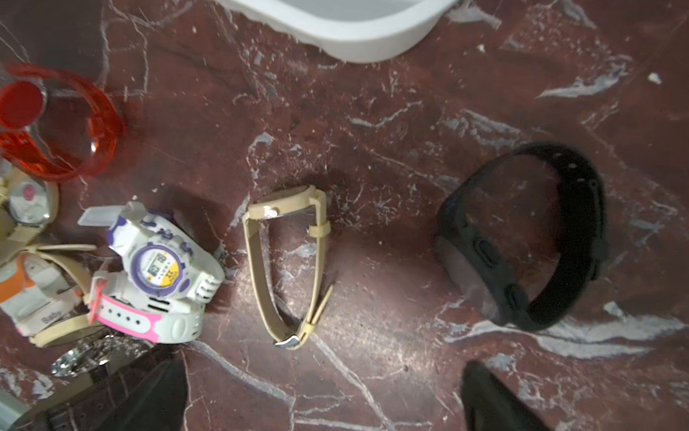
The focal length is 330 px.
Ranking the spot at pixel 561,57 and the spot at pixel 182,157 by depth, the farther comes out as the spot at pixel 182,157.
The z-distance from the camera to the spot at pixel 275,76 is 17.9 cm.
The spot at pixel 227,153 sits 18.7 cm from the camera.
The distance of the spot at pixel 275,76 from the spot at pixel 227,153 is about 5.0 cm.
